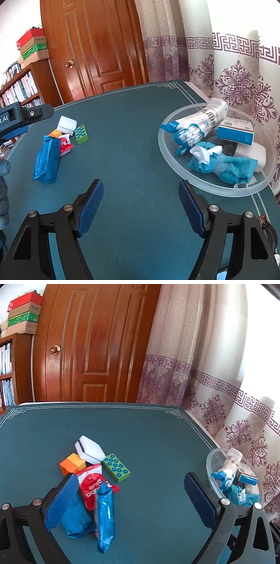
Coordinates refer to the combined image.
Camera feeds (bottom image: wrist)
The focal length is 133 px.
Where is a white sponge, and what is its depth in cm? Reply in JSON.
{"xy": [89, 449], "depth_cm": 23.4}
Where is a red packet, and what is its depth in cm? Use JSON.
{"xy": [92, 486], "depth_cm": 20.2}
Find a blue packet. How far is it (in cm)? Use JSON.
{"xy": [105, 517], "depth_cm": 14.1}
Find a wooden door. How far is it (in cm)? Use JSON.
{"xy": [92, 342], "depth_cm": 70.5}
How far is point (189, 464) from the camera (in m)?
0.312
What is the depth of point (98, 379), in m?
0.878
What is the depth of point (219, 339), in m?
0.332
